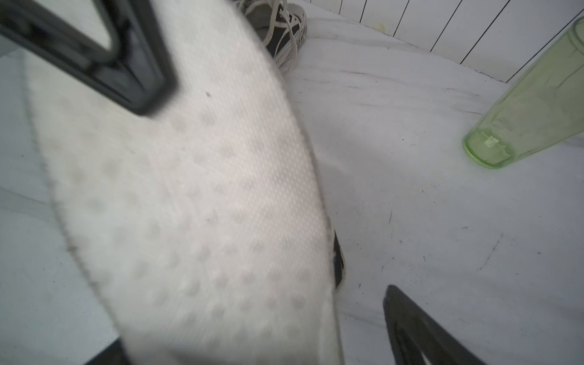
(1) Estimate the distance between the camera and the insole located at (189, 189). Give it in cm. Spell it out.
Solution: six centimetres
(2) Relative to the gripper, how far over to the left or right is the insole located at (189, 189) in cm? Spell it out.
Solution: left by three centimetres
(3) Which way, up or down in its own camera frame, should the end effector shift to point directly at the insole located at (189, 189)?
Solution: up
